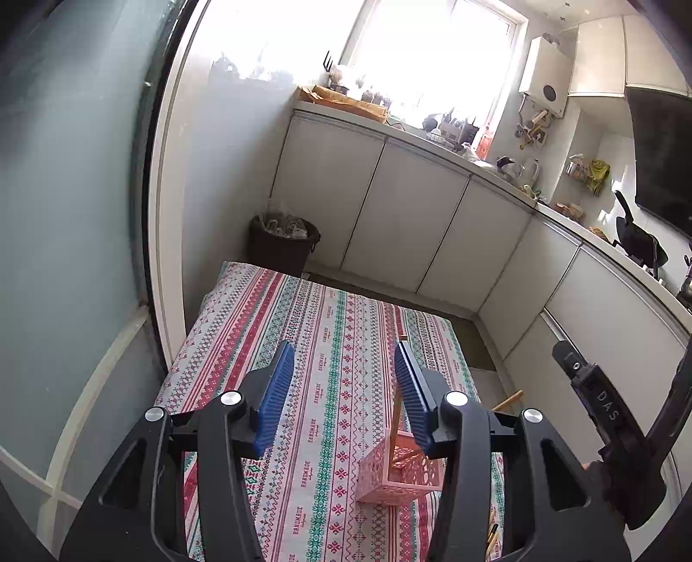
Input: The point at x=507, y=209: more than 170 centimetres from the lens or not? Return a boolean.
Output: False
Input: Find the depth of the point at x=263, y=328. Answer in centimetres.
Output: About 48.9 centimetres.
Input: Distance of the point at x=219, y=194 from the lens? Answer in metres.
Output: About 0.601 metres.
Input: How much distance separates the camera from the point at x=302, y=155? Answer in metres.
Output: About 1.016 metres.
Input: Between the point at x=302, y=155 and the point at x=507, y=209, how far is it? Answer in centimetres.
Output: About 97.0 centimetres.
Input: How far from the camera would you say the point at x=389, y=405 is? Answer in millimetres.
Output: About 432 millimetres.
